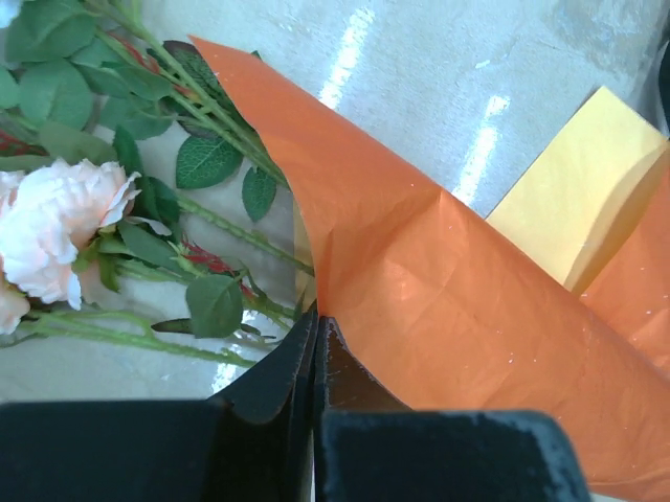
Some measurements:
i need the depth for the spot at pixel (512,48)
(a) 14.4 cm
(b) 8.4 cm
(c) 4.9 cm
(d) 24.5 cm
d
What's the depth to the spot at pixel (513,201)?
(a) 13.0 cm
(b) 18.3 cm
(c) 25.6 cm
c
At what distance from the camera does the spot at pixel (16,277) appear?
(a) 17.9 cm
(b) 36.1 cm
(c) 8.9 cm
a
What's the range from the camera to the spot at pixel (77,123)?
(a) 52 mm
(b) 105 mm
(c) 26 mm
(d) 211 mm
d
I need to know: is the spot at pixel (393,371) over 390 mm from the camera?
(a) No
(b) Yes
a
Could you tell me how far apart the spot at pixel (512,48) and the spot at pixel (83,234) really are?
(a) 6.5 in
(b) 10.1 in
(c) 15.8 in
b
